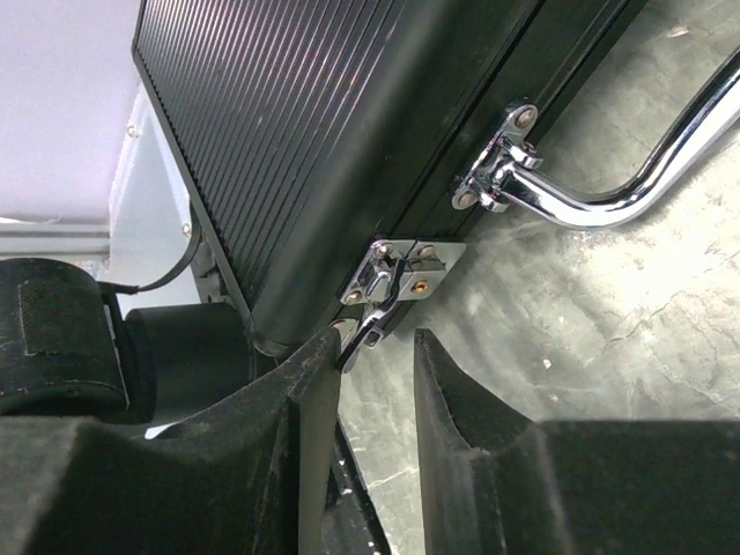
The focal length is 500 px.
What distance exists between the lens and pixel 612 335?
14.0cm

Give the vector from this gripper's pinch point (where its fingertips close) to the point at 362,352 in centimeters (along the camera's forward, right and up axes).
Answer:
(8.1, -0.5, -1.6)

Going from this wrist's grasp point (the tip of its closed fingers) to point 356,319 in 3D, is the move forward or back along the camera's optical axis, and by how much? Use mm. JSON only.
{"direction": "forward", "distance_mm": 28}

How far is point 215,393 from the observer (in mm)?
258

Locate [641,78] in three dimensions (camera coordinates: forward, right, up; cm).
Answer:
(13.0, 7.3, 5.4)

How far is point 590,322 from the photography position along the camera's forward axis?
14.5 cm

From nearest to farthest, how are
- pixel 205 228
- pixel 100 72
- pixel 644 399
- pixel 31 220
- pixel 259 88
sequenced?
pixel 644 399
pixel 259 88
pixel 205 228
pixel 100 72
pixel 31 220

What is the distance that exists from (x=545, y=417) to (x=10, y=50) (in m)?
0.464

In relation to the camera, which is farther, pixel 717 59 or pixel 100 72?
pixel 100 72

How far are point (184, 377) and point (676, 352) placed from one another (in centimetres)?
21.2

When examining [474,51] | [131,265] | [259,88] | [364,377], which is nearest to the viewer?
[474,51]

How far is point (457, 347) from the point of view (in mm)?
186

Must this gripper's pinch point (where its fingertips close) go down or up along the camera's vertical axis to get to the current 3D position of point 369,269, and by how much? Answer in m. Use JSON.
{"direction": "up", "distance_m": 0.020}

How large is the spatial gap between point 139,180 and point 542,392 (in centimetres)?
43.5

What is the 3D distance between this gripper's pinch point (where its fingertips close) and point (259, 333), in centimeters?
4.3

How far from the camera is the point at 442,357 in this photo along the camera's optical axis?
0.379ft

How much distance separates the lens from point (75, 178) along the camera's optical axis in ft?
1.707

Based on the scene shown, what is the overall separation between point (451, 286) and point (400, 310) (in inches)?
0.83

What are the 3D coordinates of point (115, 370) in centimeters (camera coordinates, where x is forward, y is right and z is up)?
(21.9, -10.9, -4.0)

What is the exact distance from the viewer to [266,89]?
0.163 metres

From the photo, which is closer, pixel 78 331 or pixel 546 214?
pixel 546 214

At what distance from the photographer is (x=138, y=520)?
4.3cm

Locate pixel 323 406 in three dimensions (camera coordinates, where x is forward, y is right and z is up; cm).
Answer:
(11.2, -1.0, -2.9)

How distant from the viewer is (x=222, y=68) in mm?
188

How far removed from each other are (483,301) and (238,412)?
0.364 ft

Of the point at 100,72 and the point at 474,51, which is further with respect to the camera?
the point at 100,72

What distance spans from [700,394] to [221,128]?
179 mm
